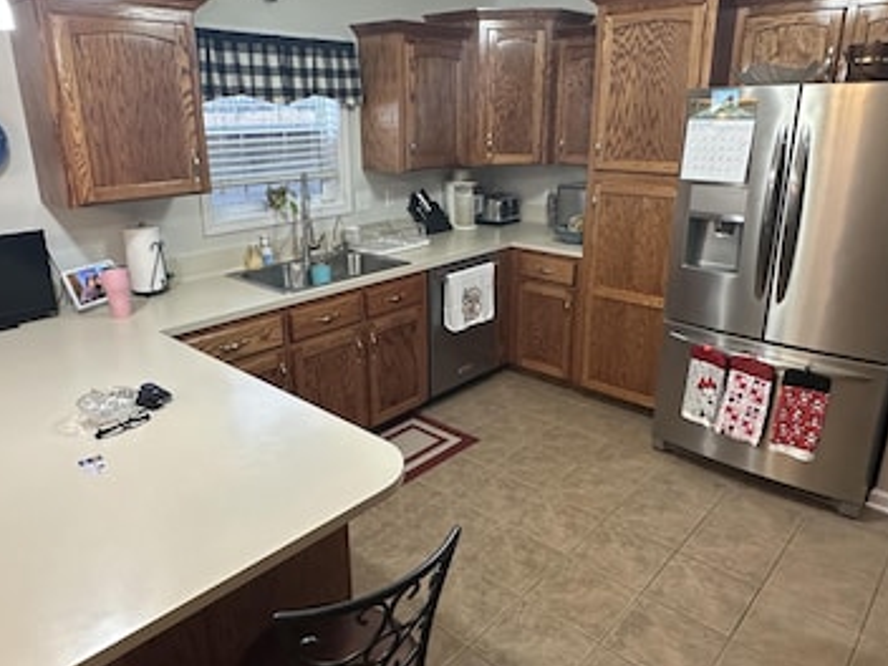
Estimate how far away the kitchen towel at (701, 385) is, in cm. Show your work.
Edges: (712, 347), (696, 424)
Actual span ≈ 35.1 cm
Span in pixels = √((712 − 696)² + (424 − 347)²) = 79 px
Focal length ≈ 630 px
Distance from the camera = focal length × actual span / span in pixels = 630 × 35.1 / 79 = 279.9 cm
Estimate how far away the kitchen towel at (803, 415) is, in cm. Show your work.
Edges: (808, 369), (791, 457)
Actual span ≈ 36.7 cm
Span in pixels = √((808 − 791)² + (457 − 369)²) = 90 px
Distance from the camera = focal length × actual span / span in pixels = 630 × 36.7 / 90 = 256.9 cm
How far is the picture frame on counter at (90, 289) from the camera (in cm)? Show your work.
Edges: (109, 260), (75, 311)
Actual span ≈ 24.3 cm
Span in pixels = √((109 − 75)² + (311 − 260)²) = 61 px
Distance from the camera = focal length × actual span / span in pixels = 630 × 24.3 / 61 = 251.0 cm
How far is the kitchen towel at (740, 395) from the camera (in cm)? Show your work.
Edges: (756, 358), (736, 441)
Actual span ≈ 36.4 cm
Span in pixels = √((756 − 736)² + (441 − 358)²) = 85 px
Distance from the camera = focal length × actual span / span in pixels = 630 × 36.4 / 85 = 269.8 cm
